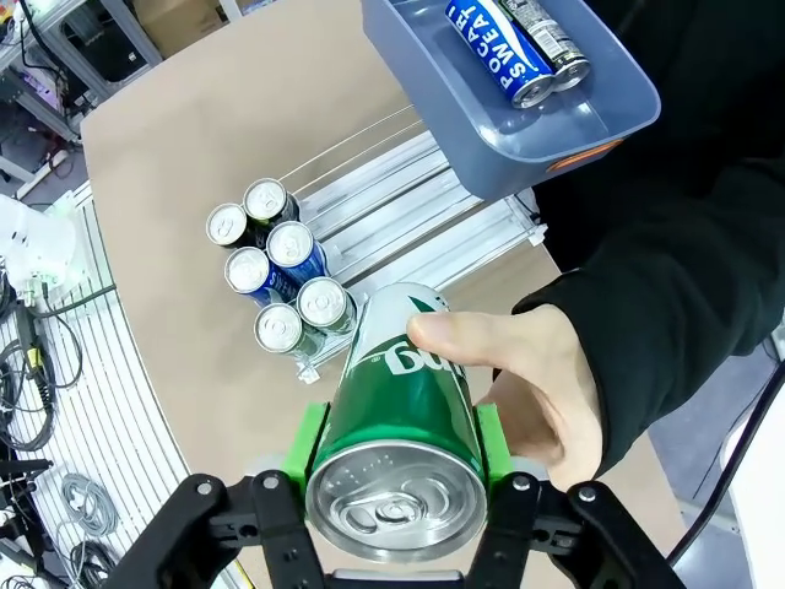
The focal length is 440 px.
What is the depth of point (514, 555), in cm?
8.1
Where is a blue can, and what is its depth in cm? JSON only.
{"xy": [508, 54], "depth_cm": 34.8}
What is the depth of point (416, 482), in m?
0.117
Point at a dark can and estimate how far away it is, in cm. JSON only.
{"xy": [268, 203], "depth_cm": 48.8}
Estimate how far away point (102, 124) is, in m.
0.673
